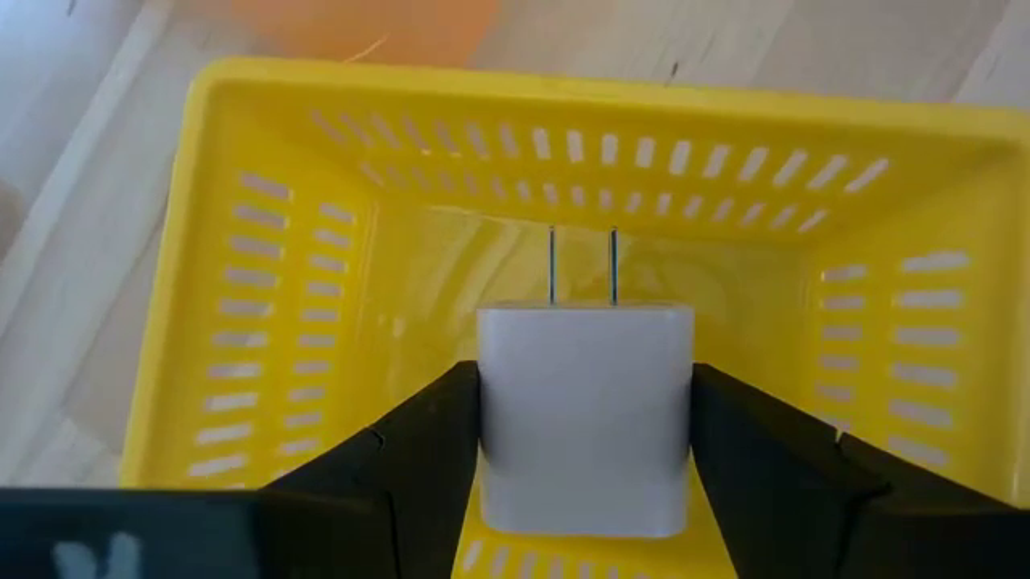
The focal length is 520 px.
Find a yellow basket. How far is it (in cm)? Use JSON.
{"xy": [292, 336], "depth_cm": 13.1}
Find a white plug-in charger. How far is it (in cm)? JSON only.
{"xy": [586, 414], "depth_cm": 10.1}
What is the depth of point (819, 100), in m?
0.09
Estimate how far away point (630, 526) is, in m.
0.10
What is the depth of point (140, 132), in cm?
17.1
